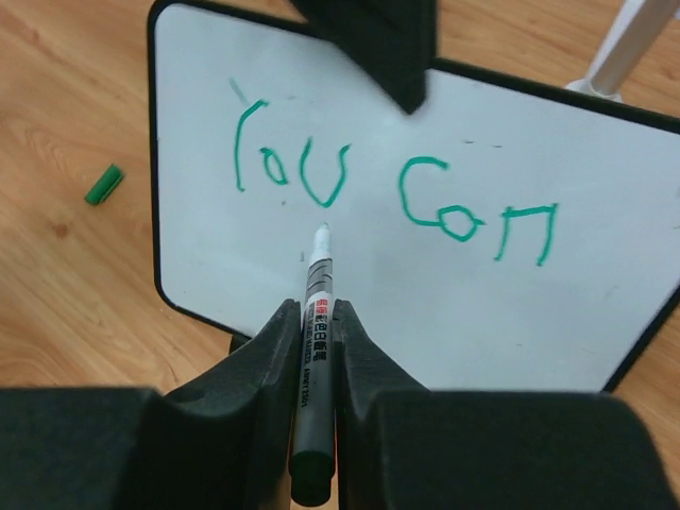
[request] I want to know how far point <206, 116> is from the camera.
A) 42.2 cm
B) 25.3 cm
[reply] B) 25.3 cm
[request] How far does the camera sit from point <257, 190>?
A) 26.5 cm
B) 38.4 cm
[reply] A) 26.5 cm
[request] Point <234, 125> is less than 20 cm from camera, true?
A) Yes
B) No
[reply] B) No
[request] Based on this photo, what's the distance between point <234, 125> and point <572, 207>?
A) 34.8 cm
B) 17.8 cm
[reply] B) 17.8 cm
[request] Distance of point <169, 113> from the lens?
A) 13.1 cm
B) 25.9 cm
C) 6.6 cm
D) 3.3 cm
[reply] B) 25.9 cm
